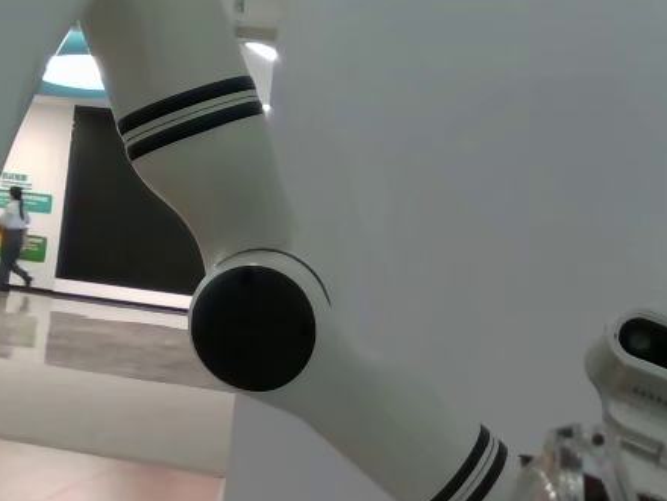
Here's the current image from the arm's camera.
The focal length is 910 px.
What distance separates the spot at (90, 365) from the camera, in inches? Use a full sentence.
The spot at (90, 365) has a depth from the camera of 154.9 inches.
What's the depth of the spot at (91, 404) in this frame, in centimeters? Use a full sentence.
In camera coordinates, the spot at (91, 404) has a depth of 350.0 centimeters.
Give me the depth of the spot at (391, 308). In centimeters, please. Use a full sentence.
The distance from the camera to the spot at (391, 308) is 74.4 centimeters.
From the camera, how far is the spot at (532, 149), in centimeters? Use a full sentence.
From where the picture was taken, the spot at (532, 149) is about 71.9 centimeters away.
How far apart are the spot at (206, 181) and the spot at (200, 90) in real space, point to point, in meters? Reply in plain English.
Straight-line distance, the spot at (206, 181) to the spot at (200, 90): 0.042 meters.
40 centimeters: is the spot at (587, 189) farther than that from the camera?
Yes
